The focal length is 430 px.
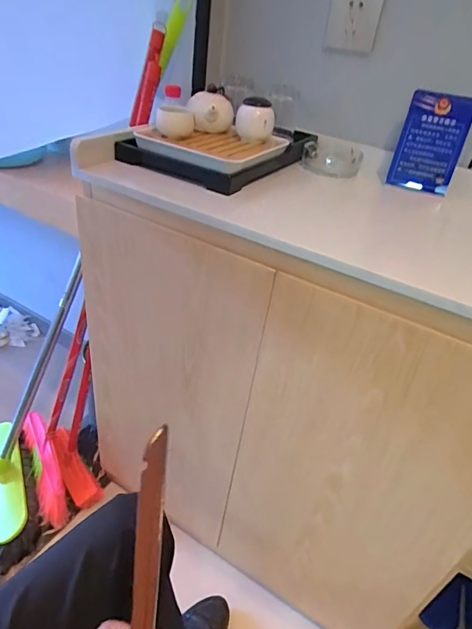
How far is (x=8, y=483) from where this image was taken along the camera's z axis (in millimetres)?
1022

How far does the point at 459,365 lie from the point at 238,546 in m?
0.663

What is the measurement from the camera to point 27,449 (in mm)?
1135

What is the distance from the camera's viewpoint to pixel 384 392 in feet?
1.800

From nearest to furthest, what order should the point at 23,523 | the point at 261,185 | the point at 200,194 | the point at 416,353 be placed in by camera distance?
the point at 416,353 < the point at 200,194 < the point at 261,185 < the point at 23,523

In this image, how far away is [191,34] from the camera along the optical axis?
820mm

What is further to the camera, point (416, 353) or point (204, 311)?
point (204, 311)

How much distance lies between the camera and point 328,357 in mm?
573

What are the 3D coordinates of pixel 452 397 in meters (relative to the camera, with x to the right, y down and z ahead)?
(0.249, 0.096, 0.503)

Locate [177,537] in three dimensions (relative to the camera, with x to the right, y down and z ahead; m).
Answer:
(-0.149, 0.565, 1.062)

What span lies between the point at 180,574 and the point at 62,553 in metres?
0.644

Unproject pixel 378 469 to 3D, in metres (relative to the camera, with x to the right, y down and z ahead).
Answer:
(0.199, 0.217, 0.602)

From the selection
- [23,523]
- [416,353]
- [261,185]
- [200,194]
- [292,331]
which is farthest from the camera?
[23,523]

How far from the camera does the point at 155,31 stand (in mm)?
731

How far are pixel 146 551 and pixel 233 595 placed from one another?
28.27 inches

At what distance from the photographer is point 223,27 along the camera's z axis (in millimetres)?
899

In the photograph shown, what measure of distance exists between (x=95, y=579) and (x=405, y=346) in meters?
0.427

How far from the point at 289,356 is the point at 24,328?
4.186 feet

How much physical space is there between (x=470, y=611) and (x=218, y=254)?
915mm

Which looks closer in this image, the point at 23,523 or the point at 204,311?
the point at 204,311

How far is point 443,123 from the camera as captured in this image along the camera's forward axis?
28.91 inches

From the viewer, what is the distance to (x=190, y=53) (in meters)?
0.851

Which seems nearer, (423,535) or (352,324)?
(352,324)
